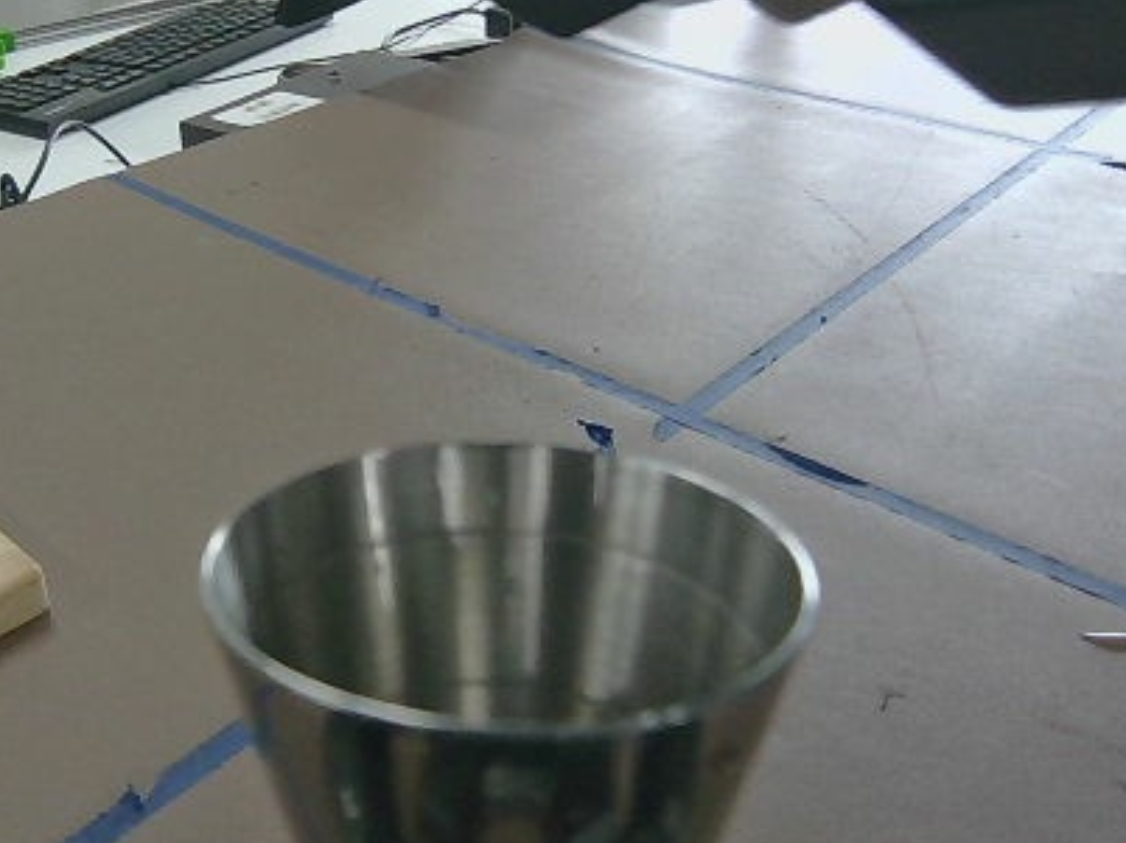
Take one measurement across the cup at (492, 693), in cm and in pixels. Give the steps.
True span ≈ 4.9 cm
Endpoints: (242, 693), (777, 693)
Apparent span = 777 - 242 = 535 px
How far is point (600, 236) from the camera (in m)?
0.681
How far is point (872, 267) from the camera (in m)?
0.638
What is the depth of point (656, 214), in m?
0.705
